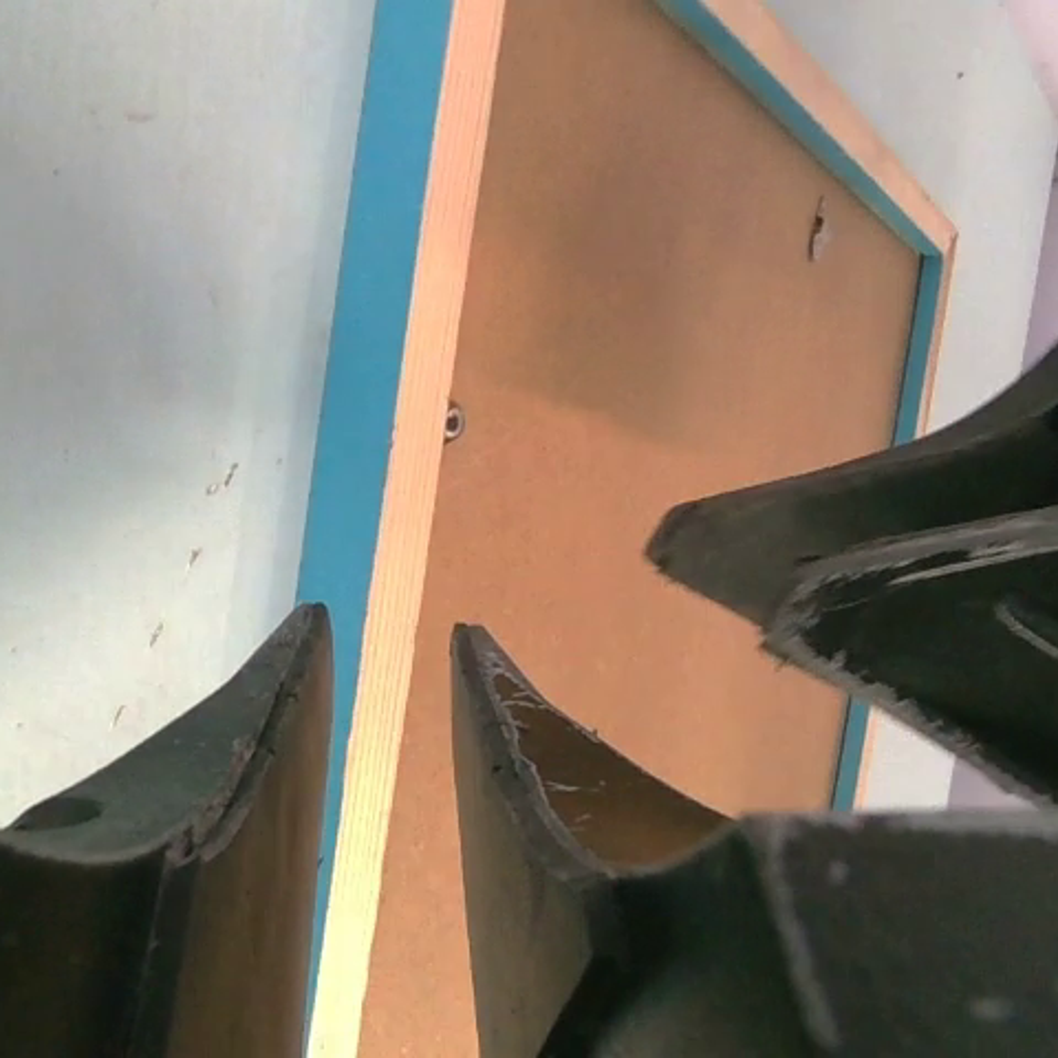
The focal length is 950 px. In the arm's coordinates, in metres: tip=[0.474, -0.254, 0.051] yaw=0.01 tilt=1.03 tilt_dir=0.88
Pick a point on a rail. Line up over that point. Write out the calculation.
Rail: at (415, 441)
Where the gripper would land: (230, 605)
Error right in the picture ≈ 0.030 m
Error up in the picture ≈ 0.030 m
Picture right, in the arm's axes = (cos(yaw), sin(yaw)) = (cos(0.01), sin(0.01)) = (1.000, 0.010)
Picture up, in the arm's axes = (-sin(yaw), cos(yaw)) = (-0.010, 1.000)
Move = error right × picture right + error up × picture up = 0.030 × (1.000, 0.010) + 0.030 × (-0.010, 1.000) = (0.030, 0.030) m
New position = tip + move = (0.474, -0.254) + (0.030, 0.030) = (0.504, -0.224) m
Length of the move = √(0.030² + 0.030²) = 0.042 m
Lined up before the move (within 0.02 m)? 0.042 ≥ 0.02, so no
